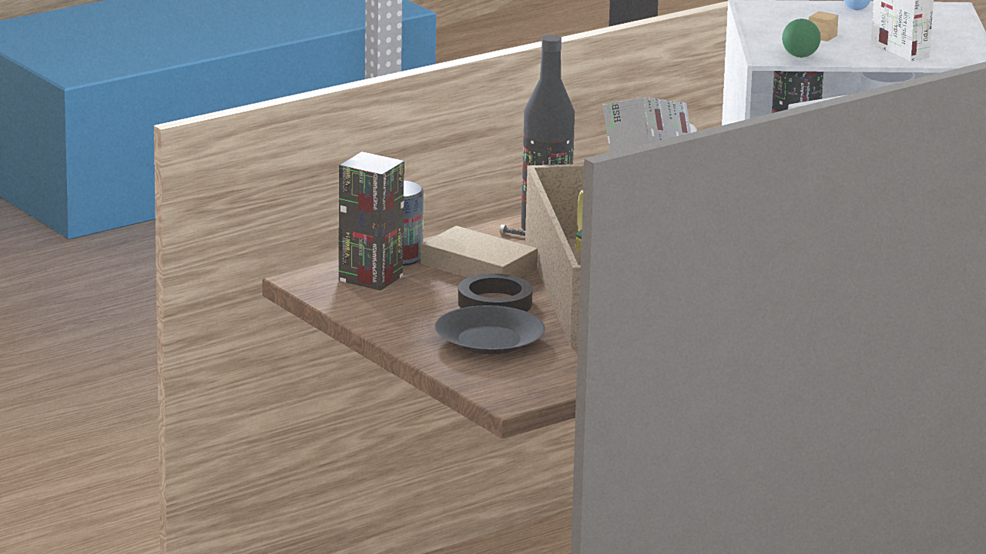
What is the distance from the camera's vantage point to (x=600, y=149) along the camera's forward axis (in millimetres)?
5903

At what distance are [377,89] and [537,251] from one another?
0.47m

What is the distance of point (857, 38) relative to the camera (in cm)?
534.0

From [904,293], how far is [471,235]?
72.3 centimetres

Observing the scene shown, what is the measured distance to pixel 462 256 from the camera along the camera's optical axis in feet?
17.20

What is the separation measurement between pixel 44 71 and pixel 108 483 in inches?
50.12

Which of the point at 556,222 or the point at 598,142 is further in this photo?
the point at 598,142

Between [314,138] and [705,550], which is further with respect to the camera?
[314,138]

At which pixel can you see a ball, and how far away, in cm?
(801, 38), 522.0 cm

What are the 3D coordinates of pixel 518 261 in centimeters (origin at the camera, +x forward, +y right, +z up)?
(523.6, 3.8, 2.2)

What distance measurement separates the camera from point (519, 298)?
5.12 metres

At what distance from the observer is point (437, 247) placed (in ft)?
17.28

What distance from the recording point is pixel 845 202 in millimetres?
4779

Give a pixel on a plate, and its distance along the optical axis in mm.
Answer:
(489,328), 5067 mm

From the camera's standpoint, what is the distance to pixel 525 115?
536.2 centimetres

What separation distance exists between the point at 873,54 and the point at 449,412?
1.04m

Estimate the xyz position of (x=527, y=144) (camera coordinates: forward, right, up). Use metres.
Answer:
(5.372, 0.051, 0.199)

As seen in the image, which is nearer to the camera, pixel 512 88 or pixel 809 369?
pixel 809 369

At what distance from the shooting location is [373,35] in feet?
21.56
